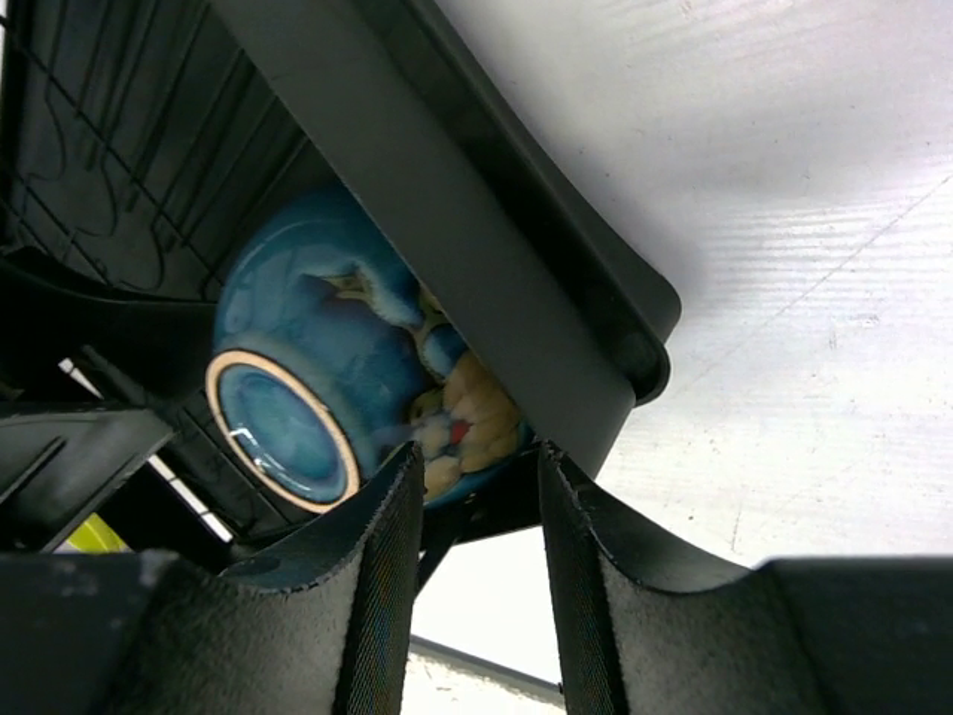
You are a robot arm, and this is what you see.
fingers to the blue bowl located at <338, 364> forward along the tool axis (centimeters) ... 2.9
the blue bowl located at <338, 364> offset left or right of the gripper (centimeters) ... left by 4.3
